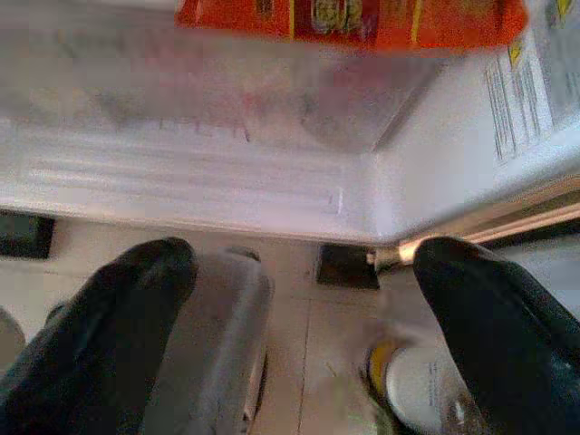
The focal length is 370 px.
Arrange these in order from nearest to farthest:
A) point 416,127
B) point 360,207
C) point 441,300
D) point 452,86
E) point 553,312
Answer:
1. point 553,312
2. point 441,300
3. point 452,86
4. point 416,127
5. point 360,207

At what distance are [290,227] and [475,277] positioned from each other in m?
0.389

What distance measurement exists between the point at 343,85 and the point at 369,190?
0.561 feet

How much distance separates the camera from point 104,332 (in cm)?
6.1

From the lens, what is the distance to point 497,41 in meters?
0.178

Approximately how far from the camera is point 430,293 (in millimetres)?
98

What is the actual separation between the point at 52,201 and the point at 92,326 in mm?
517

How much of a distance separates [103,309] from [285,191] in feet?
1.339

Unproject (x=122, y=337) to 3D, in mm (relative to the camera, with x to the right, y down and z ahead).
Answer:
(-30, 22, 65)

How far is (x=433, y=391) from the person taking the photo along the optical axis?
0.323 m

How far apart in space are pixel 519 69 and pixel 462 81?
70 mm

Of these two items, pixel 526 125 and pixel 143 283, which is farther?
pixel 526 125

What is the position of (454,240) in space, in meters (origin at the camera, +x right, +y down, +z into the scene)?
(0.043, 0.007, 0.096)

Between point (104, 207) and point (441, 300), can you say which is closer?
point (441, 300)

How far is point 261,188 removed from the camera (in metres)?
0.470

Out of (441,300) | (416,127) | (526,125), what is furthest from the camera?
(416,127)

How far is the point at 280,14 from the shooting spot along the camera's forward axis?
0.188m

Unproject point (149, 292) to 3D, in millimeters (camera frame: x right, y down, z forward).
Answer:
(-29, 16, 75)

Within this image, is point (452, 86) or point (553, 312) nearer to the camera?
point (553, 312)

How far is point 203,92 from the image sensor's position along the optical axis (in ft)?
1.226

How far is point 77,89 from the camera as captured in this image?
0.398 m

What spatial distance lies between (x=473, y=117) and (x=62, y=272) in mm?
606

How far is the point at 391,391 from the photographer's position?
0.353 metres
